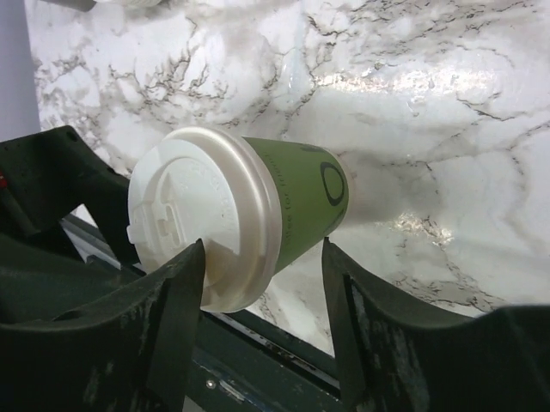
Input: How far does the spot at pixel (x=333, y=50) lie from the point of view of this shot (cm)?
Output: approximately 22.0cm
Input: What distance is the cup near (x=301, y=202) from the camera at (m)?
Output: approximately 0.157m
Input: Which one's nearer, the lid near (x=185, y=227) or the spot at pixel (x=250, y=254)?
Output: the spot at pixel (x=250, y=254)
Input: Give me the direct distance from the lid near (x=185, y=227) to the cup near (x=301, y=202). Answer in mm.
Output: approximately 54mm
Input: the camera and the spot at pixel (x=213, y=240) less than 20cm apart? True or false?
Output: true
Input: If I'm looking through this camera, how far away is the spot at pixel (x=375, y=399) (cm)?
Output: approximately 7.4cm
